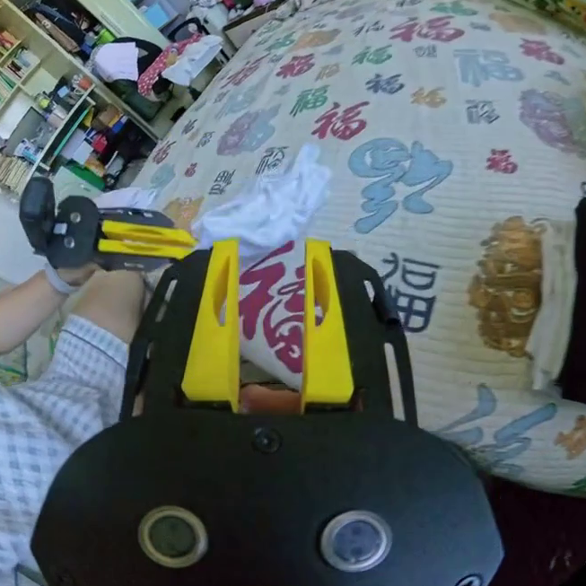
### What distance separates the surface at (390,37) from the camera?
It's 379 millimetres away.

### What distance separates the surface at (326,387) from the camera?
It's 67 millimetres away.

### What distance separates the surface at (111,324) from the camera?
It's 415 millimetres away.

### What distance separates the surface at (139,151) from the camera?
It's 1672 millimetres away.

### What distance separates the surface at (215,338) from the camera?
It's 74 millimetres away.

### What distance separates the surface at (397,209) from the camera?
It's 286 millimetres away.

### Camera-to-surface at (81,406) range?
Approximately 272 millimetres.

### How far does the surface at (390,37) sit from the surface at (81,406)?
The distance is about 962 millimetres.

